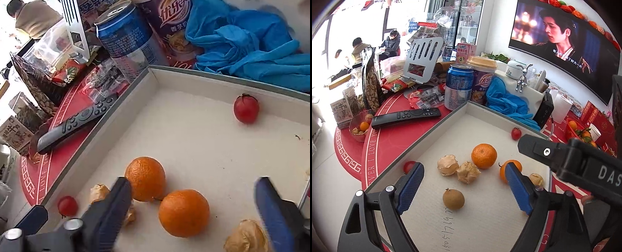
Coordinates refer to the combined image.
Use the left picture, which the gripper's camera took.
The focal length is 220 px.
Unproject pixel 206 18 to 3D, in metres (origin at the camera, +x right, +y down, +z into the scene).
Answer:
(0.057, -0.129, 0.237)

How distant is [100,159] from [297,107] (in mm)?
208

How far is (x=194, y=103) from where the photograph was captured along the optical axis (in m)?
0.23

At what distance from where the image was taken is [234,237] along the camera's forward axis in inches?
4.53

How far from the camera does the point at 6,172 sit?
4.154ft

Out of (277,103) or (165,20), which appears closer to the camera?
(277,103)

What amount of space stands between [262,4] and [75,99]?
340 mm

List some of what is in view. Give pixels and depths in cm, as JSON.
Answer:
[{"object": "physalis", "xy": [246, 241], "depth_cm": 10.8}]

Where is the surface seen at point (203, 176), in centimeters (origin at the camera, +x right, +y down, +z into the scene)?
(4.0, 4.2, 17.7)

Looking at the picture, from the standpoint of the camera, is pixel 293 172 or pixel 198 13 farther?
pixel 198 13

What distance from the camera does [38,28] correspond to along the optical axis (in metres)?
1.59

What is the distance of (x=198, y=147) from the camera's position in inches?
7.72

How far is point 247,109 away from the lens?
0.568 feet

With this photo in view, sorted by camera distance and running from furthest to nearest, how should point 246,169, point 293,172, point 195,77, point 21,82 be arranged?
point 21,82
point 195,77
point 246,169
point 293,172

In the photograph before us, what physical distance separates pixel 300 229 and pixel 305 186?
0.287 feet

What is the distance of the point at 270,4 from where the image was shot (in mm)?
176

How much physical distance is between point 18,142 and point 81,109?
0.29 meters

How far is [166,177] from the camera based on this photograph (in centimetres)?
19.4
